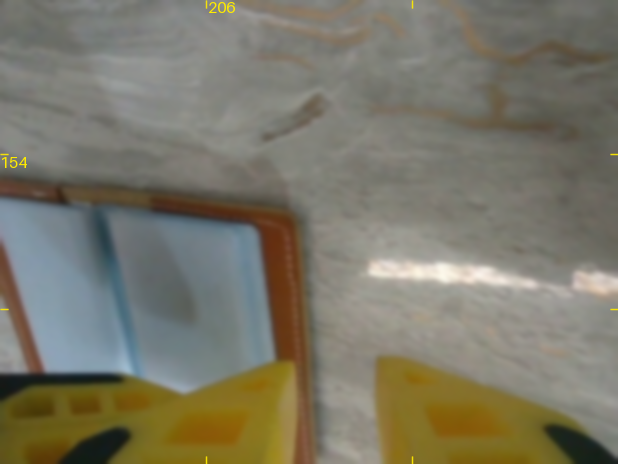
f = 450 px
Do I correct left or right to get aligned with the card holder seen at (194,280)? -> left
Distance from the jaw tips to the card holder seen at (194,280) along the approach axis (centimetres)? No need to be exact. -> 5
